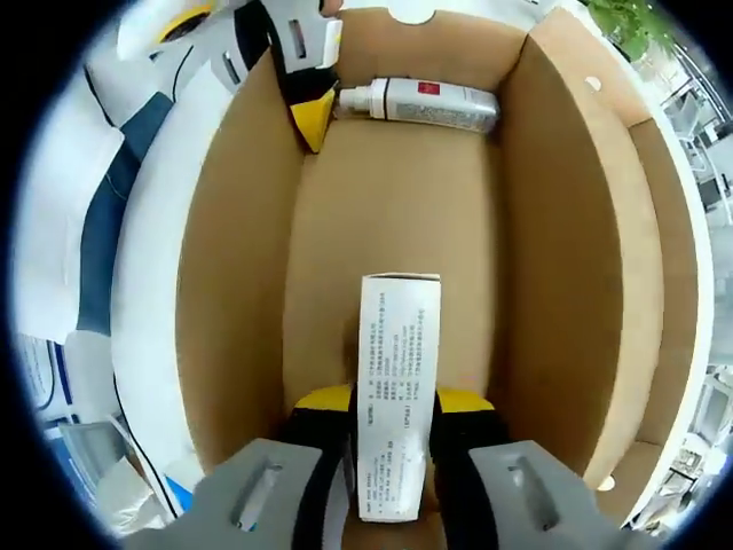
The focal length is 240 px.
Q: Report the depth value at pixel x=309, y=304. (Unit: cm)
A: Approx. 14.3 centimetres
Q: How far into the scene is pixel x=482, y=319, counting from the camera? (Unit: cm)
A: Approx. 13.7 centimetres
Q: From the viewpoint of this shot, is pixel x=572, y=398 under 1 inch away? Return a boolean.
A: False
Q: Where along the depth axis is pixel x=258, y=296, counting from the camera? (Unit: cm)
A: Approx. 11.6 centimetres
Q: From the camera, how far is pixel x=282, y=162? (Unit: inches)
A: Approx. 4.9 inches
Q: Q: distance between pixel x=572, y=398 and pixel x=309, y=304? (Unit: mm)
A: Approx. 146 millimetres
